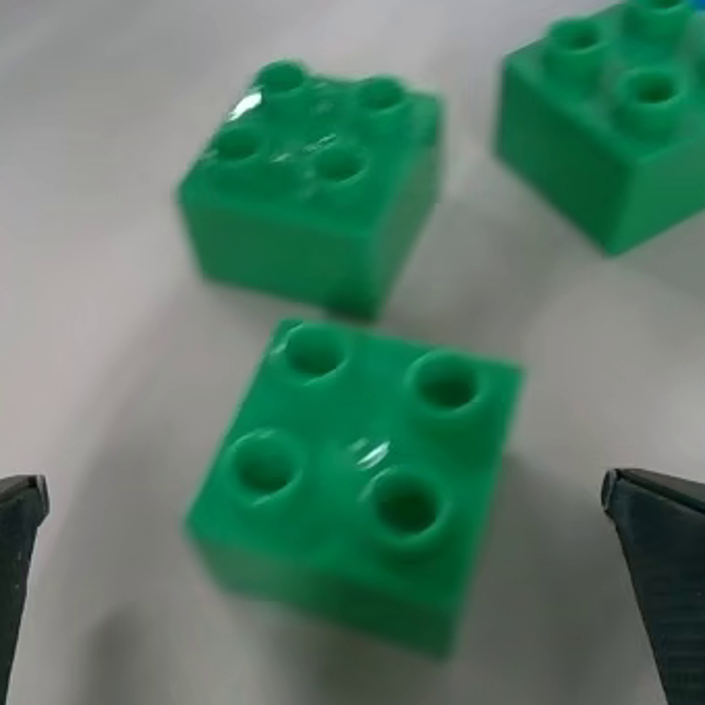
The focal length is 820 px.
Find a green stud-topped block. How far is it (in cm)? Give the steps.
Pixel: (645, 113)
Endpoints: (597, 15), (700, 210)
Apparent size = √((700 - 597)² + (210 - 15)²) = 221 px
True size ≈ 3.4 cm
Distance = focal length · true size / apparent size = 820 · 3.4 / 221 = 12.6 cm
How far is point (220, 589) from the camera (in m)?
0.11
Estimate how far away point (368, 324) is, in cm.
12.9
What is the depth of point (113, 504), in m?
0.12
